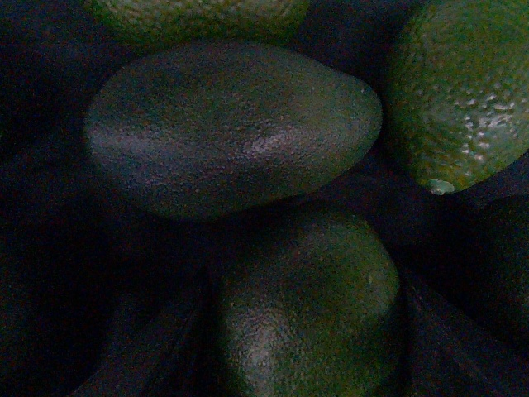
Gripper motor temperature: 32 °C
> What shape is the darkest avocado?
Oval, narrowing at one end
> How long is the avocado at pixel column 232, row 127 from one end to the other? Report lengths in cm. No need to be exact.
About 8 centimetres.
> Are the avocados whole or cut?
The avocados are whole.
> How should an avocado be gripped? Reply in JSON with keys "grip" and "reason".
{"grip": "gentle, around the middle", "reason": "it can bruise if squeezed"}
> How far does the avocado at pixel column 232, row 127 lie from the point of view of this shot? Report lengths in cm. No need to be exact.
About 8 centimetres.
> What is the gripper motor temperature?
The gripper motor temperature is 32 °C.
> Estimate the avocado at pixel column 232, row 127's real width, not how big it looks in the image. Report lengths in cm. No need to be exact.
About 5 centimetres.
